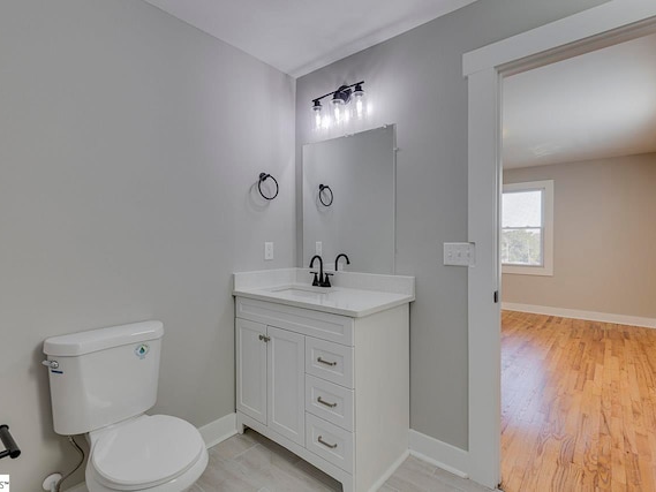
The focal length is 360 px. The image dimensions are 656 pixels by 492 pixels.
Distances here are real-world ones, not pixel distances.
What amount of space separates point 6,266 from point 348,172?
1785 millimetres

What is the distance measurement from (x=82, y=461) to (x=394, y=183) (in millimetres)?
2060

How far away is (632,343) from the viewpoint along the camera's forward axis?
4.07 m

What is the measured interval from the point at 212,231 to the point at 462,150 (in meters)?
1.44

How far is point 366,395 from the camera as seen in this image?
5.43 ft

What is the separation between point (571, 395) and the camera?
2.75 m

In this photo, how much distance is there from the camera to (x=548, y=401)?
8.70ft

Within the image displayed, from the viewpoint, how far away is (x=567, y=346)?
3986 millimetres

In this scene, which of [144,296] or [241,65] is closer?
[144,296]

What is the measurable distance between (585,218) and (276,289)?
497cm

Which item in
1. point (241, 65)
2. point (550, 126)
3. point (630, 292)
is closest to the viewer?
point (241, 65)

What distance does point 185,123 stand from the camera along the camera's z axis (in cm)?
195

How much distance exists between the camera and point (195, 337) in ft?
6.60

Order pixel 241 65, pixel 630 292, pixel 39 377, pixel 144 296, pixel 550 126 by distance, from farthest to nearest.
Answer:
pixel 630 292
pixel 550 126
pixel 241 65
pixel 144 296
pixel 39 377

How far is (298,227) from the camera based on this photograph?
260 centimetres

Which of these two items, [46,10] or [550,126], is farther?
[550,126]

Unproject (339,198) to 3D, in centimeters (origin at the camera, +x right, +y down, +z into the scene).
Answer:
(8, -32, 241)

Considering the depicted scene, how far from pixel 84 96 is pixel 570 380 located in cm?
392

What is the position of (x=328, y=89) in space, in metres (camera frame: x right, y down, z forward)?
(0.00, -1.06, 2.40)

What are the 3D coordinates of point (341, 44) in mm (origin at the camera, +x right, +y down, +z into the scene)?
(83, -1225, 2161)

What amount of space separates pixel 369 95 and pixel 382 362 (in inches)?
61.6

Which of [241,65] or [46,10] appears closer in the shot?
[46,10]

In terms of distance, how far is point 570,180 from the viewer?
17.2ft
